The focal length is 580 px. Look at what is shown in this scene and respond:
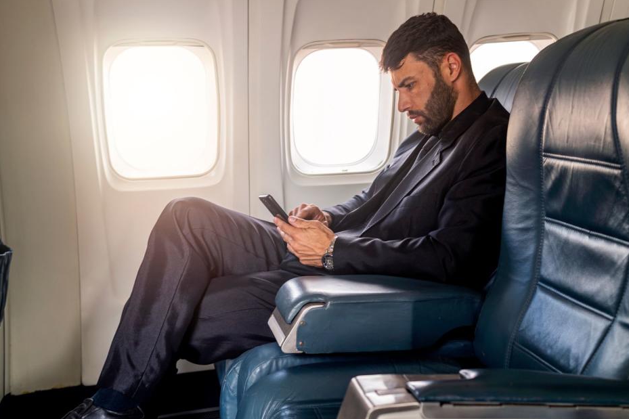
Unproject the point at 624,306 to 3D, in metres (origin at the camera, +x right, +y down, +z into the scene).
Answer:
(0.67, 0.21, 1.24)

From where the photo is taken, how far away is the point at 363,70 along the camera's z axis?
3147mm

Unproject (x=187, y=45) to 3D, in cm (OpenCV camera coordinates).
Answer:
(-59, -77, 269)

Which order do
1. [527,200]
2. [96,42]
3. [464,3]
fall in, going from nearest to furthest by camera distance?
[527,200]
[96,42]
[464,3]

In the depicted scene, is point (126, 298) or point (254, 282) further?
point (126, 298)

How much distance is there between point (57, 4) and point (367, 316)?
1852 mm

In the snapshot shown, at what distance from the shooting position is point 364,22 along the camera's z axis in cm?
288

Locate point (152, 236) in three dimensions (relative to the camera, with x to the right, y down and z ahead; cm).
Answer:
(-58, 10, 205)

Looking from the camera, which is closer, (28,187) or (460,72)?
(460,72)

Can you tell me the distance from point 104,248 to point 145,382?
3.53 ft

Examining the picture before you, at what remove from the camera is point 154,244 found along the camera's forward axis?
2025 mm

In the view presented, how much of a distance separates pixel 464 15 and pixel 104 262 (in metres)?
2.24

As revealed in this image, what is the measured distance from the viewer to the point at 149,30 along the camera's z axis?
2.58m

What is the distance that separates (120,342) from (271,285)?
54 centimetres

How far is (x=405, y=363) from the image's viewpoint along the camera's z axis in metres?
1.68

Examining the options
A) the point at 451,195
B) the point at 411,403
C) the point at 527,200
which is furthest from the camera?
the point at 451,195

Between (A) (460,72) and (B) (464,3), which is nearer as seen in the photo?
(A) (460,72)

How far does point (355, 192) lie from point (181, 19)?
1296 mm

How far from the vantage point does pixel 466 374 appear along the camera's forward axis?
1.02 meters

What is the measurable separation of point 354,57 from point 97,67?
4.33 ft

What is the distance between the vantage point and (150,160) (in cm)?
295

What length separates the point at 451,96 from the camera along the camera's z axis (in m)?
2.15

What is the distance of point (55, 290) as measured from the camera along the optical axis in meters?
2.74
